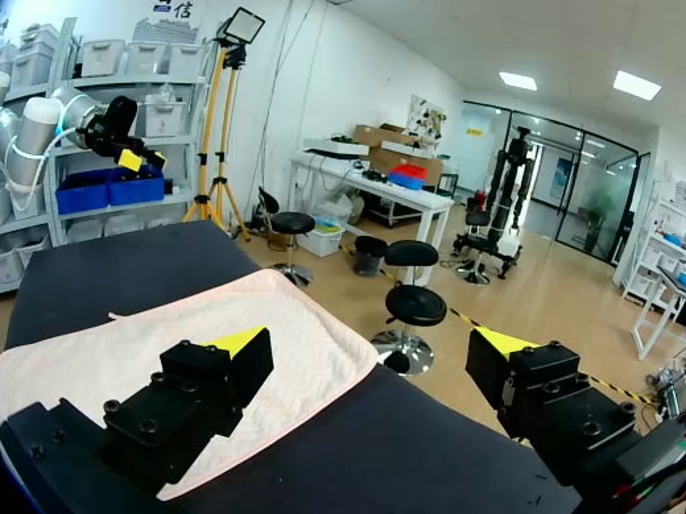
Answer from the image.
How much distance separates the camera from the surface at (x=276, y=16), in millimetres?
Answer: approx. 1591 mm
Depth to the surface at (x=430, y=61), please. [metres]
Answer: approx. 2.895 m
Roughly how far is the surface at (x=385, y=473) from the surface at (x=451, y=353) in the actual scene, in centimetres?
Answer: approx. 132.2 cm
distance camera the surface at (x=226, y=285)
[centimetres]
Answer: approx. 54.2 cm
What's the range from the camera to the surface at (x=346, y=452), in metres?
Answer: approx. 0.289 m
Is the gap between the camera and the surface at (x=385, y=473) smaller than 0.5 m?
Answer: yes
